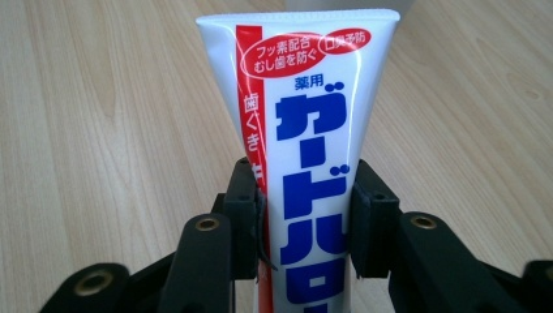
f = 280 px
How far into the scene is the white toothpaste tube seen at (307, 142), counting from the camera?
7.6cm.
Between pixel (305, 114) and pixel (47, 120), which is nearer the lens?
Pixel (305, 114).
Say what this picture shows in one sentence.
A white toothpaste tube with blue and red Japanese lettering is held between two black gripper fingers above a light wood-grain surface.
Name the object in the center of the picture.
It is a white tube of toothpaste with Japanese writing on it.
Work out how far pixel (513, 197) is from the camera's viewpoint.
18.4cm.
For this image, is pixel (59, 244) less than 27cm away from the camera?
Yes.
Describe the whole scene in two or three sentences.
Two black gripper fingers reach in from the lower left and lower right and close around a white toothpaste tube. The tube has large blue Japanese characters, a red stripe down its left side and red ovals near the top. Behind it is a pale wood-grain surface, with part of a grayish object visible at the top edge.
